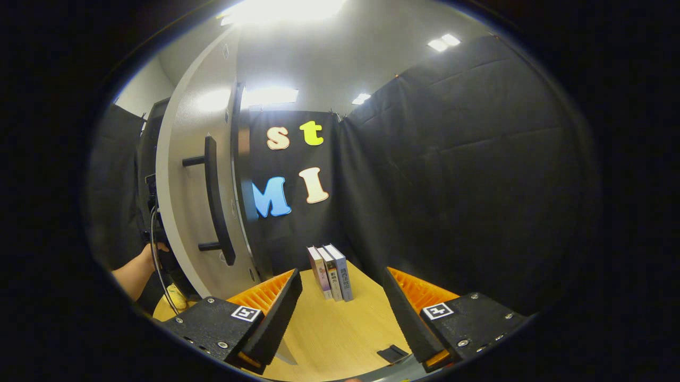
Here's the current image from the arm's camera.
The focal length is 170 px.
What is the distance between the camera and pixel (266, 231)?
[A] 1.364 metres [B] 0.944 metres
B
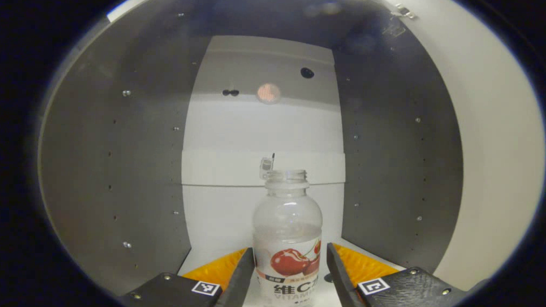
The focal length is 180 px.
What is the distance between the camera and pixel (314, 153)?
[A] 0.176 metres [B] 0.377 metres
B
